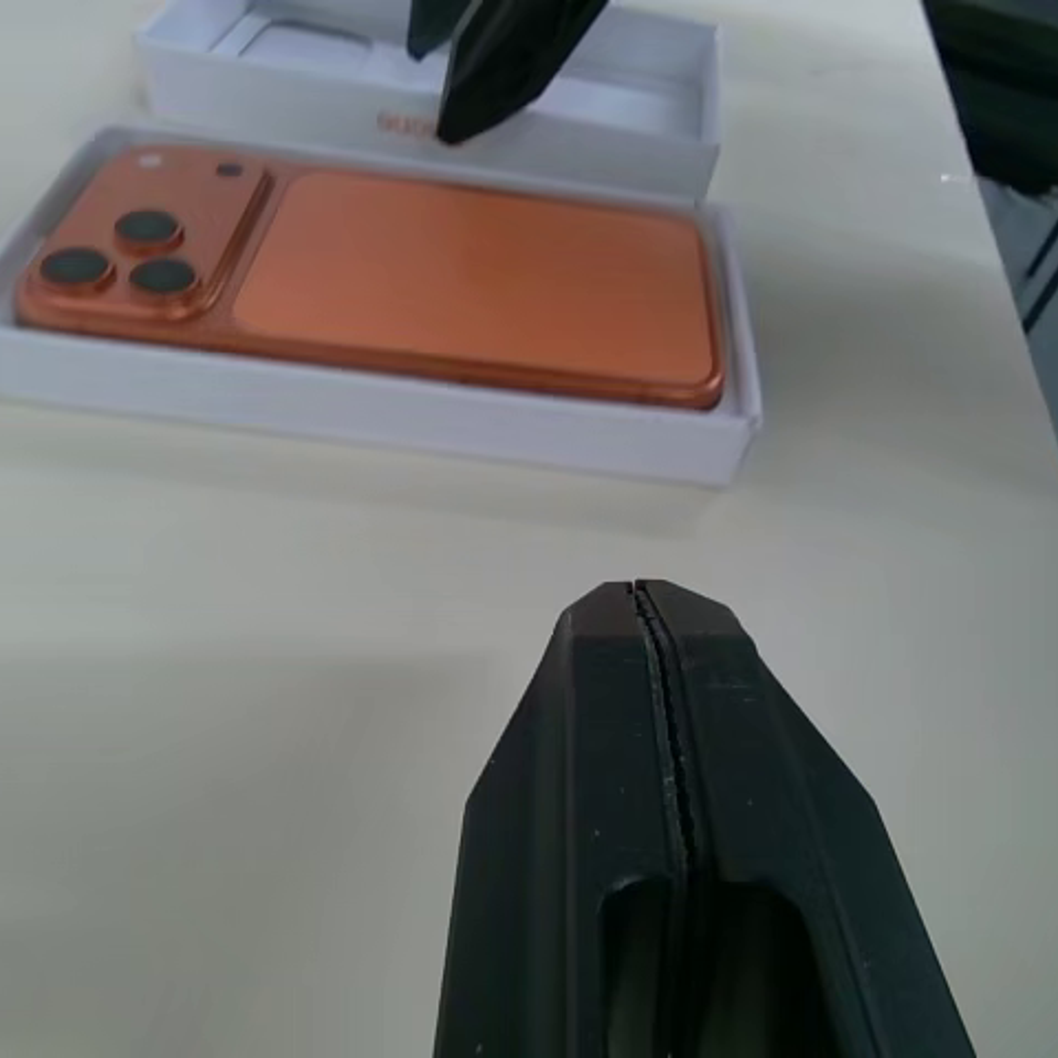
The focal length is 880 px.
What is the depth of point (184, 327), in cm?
18.5
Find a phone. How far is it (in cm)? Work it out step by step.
Location: (203, 247)
Opposite edges: (55, 228), (717, 318)
Size in the image = √((717 − 55)² + (318 − 228)²) = 668 px
Physical size ≈ 15.5 cm
Depth = focal length × physical size ÷ size in the image = 880 × 15.5 ÷ 668 = 20.4 cm
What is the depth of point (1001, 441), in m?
0.228
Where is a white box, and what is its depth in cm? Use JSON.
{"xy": [12, 362], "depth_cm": 18.5}
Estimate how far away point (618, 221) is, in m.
0.233
